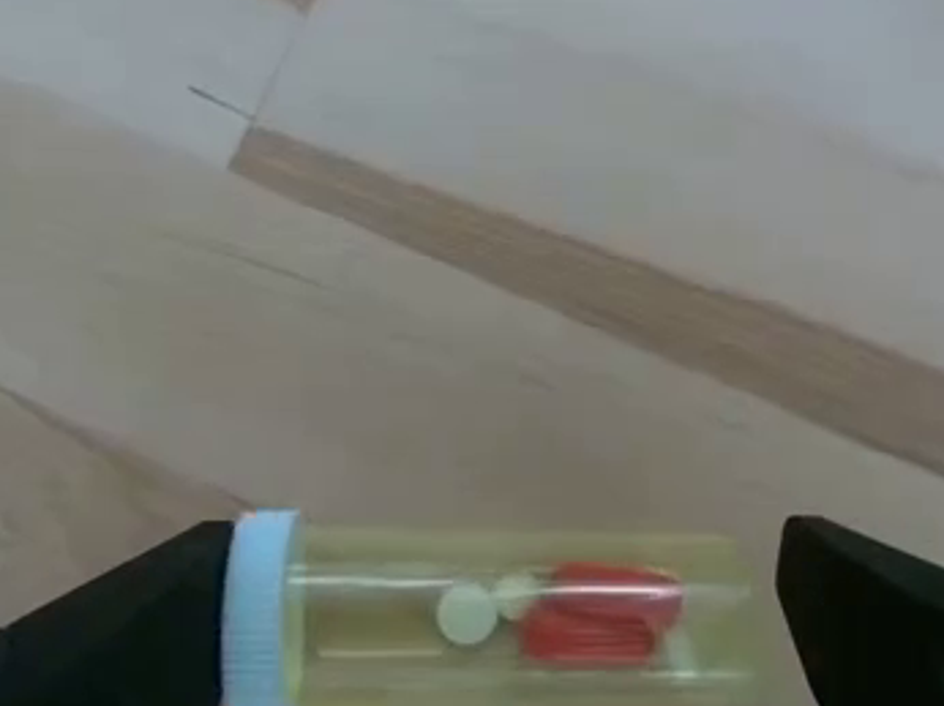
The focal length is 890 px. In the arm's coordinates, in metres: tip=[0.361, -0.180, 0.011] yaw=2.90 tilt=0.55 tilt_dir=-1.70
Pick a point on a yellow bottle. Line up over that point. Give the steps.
Yellow bottle: pixel (487, 628)
Spot straight below the gripper: (519, 561)
Offset right in the image ~ -0.005 m
Offset up in the image ~ -0.008 m
Image right, in the arm's axes = (cos(yaw), sin(yaw)) = (cos(2.90), sin(2.90)) = (-0.971, 0.239)
Image up, in the arm's axes = (-sin(yaw), cos(yaw)) = (-0.239, -0.971)
Move = offset right * image right + offset up * image up = -0.005 * (-0.971, 0.239) + (-0.008) * (-0.239, -0.971) = (0.007, 0.007) m
Goal = tip + move = (0.361, -0.180) + (0.007, 0.007) = (0.368, -0.173) m
Distance to move = sqrt(0.007**2 + 0.007**2) = 0.010 m
Lined up before the move (within 0.02 m)? 0.010 < 0.02, so yes
